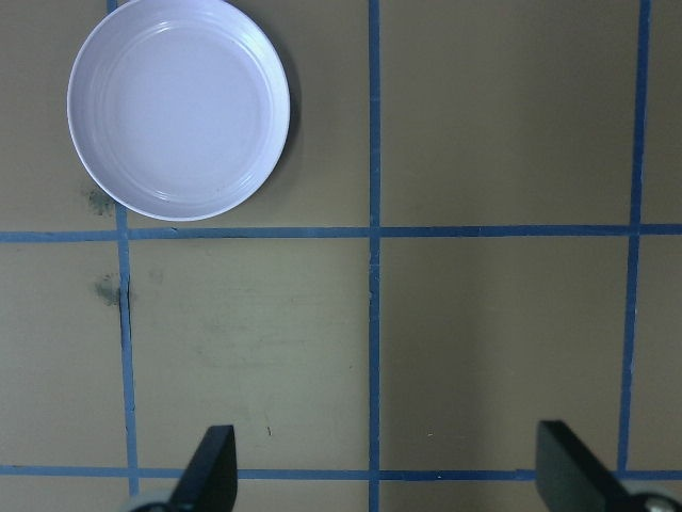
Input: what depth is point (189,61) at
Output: About 450 millimetres
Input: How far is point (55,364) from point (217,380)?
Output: About 161 millimetres
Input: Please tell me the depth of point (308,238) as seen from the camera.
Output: About 464 millimetres
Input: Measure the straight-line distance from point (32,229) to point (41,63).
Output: About 156 millimetres
